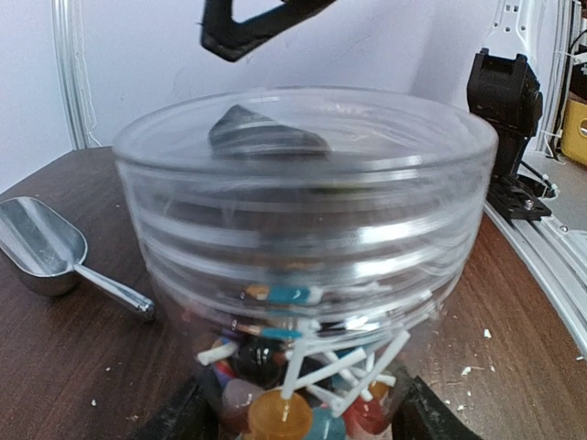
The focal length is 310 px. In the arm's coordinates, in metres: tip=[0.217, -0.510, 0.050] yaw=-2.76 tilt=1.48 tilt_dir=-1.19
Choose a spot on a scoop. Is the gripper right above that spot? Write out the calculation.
Scoop: at (43, 245)
Going straight down, the gripper lands at: (306, 432)
Offset right in the picture ≈ -0.195 m
Offset up in the picture ≈ 0.090 m
Picture right, in the arm's axes = (cos(yaw), sin(yaw)) = (cos(-2.76), sin(-2.76)) = (-0.928, -0.372)
Picture up, in the arm's axes = (-sin(yaw), cos(yaw)) = (0.372, -0.928)
Move = offset right × picture right + offset up × picture up = -0.195 × (-0.928, -0.372) + 0.090 × (0.372, -0.928) = (0.214, -0.011) m
New position = tip + move = (0.217, -0.510) + (0.214, -0.011) = (0.431, -0.521) m
Distance to move = √(0.214² + (-0.011)²) = 0.214 m
Lined up (within 0.02 m)? 0.214 ≥ 0.02, so no
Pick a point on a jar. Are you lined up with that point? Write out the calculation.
Jar: at (298, 297)
Going straight down, the gripper lands at: (306, 432)
Offset right in the picture ≈ 0.001 m
Offset up in the picture ≈ -0.022 m (measured parallel to the ground, though from here the point appears above the landing spot)
Picture right, in the arm's axes = (cos(yaw), sin(yaw)) = (cos(-2.76), sin(-2.76)) = (-0.928, -0.372)
Picture up, in the arm's axes = (-sin(yaw), cos(yaw)) = (0.372, -0.928)
Move = offset right × picture right + offset up × picture up = 0.001 × (-0.928, -0.372) + (-0.022) × (0.372, -0.928) = (-0.009, 0.020) m
New position = tip + move = (0.217, -0.510) + (-0.009, 0.020) = (0.208, -0.490) m
Distance to move = √((-0.009)² + 0.020²) = 0.022 m
Lined up (within 0.02 m)? 0.022 ≥ 0.02, so no
